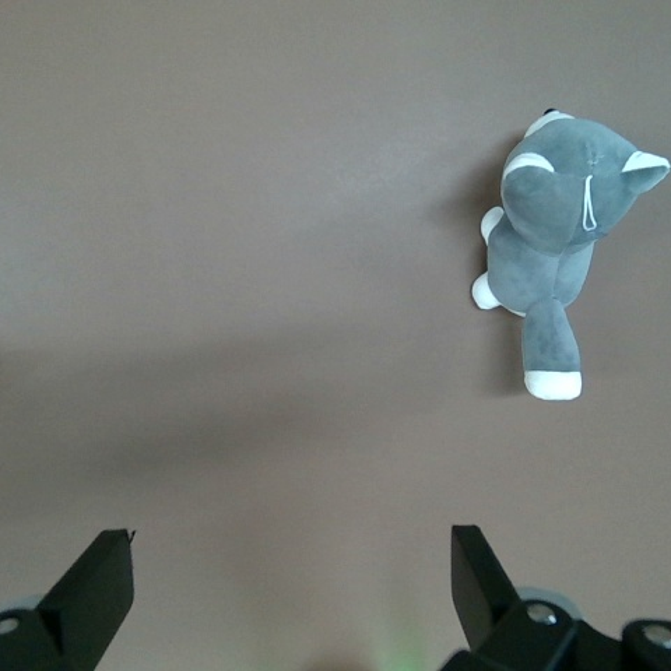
Along the hand's own axes, what displacement gets it to the toy @ (573, 175) (inches)? A rough figure will do.
Answer:
Head 8 inches to the right, 6 inches up and 12 inches forward.
